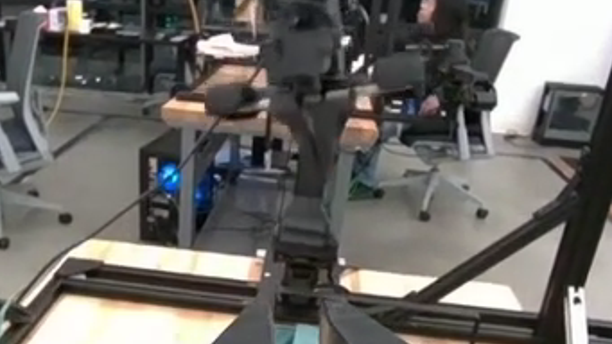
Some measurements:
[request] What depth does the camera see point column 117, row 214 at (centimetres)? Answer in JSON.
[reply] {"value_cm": 292.1}
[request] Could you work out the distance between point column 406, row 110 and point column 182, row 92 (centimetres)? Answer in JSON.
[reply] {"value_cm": 90.8}
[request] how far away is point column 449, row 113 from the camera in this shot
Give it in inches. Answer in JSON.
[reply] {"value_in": 83.5}
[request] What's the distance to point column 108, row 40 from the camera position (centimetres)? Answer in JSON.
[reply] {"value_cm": 426.5}
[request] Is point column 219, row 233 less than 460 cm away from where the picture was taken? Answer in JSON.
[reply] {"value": true}
